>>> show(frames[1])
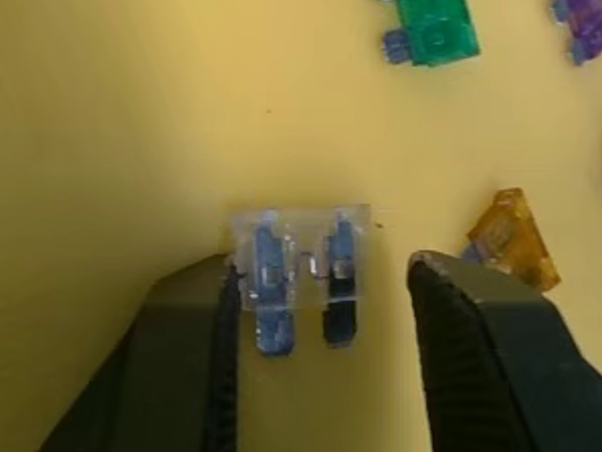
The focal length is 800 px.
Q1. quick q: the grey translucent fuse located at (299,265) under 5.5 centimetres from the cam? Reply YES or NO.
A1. NO

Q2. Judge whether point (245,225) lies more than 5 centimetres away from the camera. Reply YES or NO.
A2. YES

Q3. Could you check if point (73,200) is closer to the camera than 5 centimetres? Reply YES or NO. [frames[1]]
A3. NO

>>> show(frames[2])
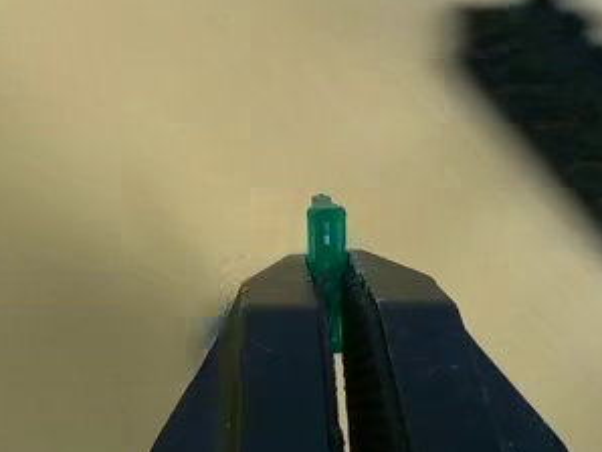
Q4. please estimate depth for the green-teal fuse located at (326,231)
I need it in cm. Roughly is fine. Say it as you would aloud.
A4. nine centimetres

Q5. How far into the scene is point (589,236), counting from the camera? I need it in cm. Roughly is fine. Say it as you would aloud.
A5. twenty-six centimetres

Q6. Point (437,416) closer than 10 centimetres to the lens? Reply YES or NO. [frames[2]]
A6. YES

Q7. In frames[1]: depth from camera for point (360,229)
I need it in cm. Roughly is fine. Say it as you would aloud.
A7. eleven centimetres

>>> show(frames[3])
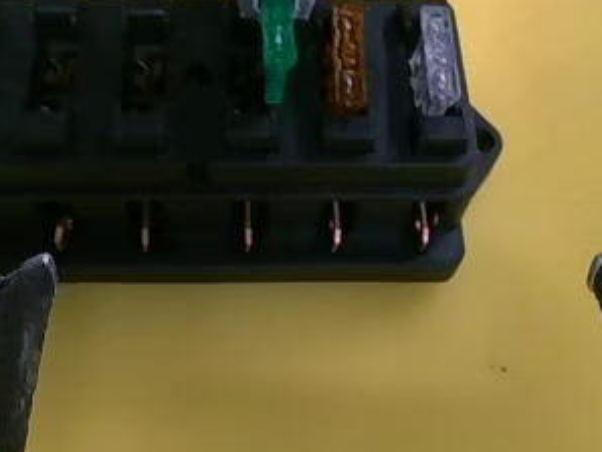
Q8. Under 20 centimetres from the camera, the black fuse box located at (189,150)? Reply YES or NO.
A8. YES

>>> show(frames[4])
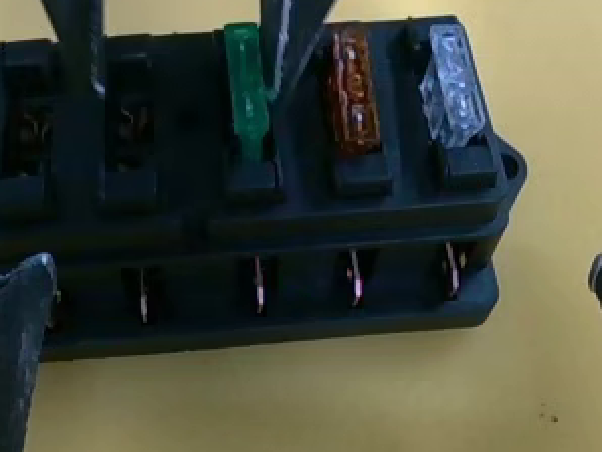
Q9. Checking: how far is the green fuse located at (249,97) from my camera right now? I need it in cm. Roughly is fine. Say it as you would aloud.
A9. eleven centimetres

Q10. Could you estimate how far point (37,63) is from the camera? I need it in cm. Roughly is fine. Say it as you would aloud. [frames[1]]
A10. eight centimetres

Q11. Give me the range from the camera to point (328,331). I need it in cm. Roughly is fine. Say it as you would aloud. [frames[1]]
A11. ten centimetres

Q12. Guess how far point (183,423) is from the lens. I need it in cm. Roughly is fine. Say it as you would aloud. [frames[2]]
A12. seven centimetres

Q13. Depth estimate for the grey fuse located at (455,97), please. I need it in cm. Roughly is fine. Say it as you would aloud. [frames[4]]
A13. eleven centimetres

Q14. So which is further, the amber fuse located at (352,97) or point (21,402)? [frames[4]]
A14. the amber fuse located at (352,97)

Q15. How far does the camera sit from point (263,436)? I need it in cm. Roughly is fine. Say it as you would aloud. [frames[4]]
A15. thirteen centimetres

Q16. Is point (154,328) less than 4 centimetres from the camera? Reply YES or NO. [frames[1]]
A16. NO

